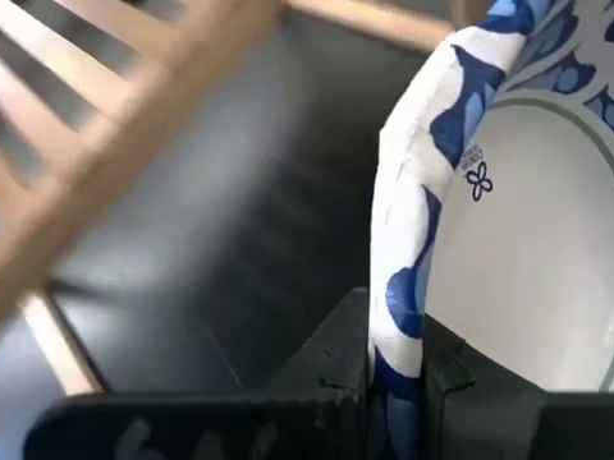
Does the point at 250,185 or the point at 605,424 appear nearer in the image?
the point at 605,424

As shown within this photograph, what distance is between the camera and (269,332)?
28.5 centimetres

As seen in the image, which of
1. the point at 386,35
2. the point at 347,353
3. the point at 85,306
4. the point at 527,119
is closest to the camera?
the point at 347,353

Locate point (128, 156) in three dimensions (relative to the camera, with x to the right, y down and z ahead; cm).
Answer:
(-6.7, -2.8, 16.0)

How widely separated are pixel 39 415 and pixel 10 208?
0.28m

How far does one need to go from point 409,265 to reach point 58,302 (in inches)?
15.85

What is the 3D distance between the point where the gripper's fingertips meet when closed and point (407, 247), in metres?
0.04

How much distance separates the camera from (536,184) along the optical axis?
13.7 cm

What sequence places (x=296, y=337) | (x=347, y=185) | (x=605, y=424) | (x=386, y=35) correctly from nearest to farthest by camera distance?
1. (x=605, y=424)
2. (x=296, y=337)
3. (x=347, y=185)
4. (x=386, y=35)

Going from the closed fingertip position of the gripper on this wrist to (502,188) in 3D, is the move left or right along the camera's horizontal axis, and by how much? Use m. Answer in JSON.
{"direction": "right", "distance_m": 0.046}

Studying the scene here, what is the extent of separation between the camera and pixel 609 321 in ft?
0.48

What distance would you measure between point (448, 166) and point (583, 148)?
94 mm

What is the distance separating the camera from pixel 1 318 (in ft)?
0.52

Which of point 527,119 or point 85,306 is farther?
point 85,306

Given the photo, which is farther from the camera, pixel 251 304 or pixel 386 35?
pixel 386 35

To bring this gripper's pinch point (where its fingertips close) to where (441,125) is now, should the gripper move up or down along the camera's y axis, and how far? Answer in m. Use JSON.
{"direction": "up", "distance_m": 0.040}

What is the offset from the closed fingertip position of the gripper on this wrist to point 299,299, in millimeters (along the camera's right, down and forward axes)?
(-22, 27, 175)

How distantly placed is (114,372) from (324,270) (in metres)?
0.19

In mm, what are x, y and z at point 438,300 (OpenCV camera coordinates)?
(40, 22, 124)

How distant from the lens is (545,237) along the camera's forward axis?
0.14 meters

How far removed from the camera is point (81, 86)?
16.4 cm

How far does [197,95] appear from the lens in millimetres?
166

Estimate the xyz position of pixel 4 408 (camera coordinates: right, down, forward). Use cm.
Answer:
(-25.8, 15.3, 36.8)

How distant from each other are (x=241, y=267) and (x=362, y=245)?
0.10 m

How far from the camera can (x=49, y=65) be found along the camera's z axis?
181 millimetres

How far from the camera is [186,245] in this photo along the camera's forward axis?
1.141 feet

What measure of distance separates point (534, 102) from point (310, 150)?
0.702 ft
